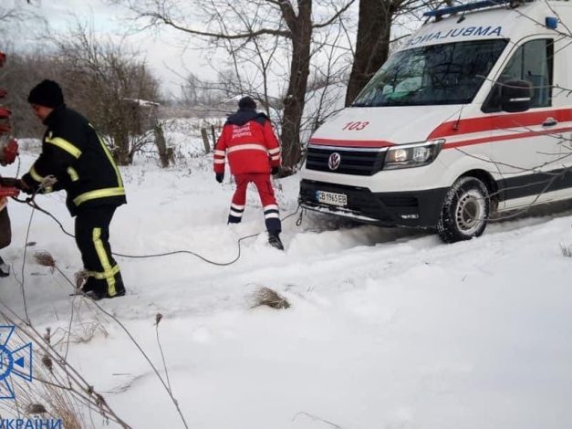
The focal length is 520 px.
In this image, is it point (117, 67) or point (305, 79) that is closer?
point (305, 79)

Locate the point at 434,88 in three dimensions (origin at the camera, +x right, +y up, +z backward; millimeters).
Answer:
(1681, 1419, -5922)

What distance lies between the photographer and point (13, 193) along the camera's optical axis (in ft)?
11.8

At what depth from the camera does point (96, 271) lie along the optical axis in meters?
4.39

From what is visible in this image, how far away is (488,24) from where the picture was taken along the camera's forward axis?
6.00 metres

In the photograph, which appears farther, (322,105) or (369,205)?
(322,105)

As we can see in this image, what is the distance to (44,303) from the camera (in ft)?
14.8

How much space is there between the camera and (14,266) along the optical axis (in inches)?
201

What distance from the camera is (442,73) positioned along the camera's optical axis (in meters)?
6.00

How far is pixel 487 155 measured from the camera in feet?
18.7

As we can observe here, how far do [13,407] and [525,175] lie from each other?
18.4ft

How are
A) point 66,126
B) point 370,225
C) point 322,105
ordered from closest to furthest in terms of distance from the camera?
point 66,126, point 370,225, point 322,105

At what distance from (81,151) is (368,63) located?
6.67m

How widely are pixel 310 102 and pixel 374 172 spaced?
199 inches

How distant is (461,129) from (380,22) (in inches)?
187

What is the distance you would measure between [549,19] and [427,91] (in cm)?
155

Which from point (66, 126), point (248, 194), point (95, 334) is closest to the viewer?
point (95, 334)

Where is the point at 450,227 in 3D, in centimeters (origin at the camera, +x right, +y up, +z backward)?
(176, -14, -562)

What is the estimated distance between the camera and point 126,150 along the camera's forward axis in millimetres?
17006

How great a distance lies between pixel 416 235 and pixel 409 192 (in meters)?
1.08

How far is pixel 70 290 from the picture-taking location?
485 centimetres

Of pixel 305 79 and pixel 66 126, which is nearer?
pixel 66 126

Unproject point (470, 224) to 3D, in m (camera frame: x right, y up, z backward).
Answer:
(2.06, -0.11, -5.85)
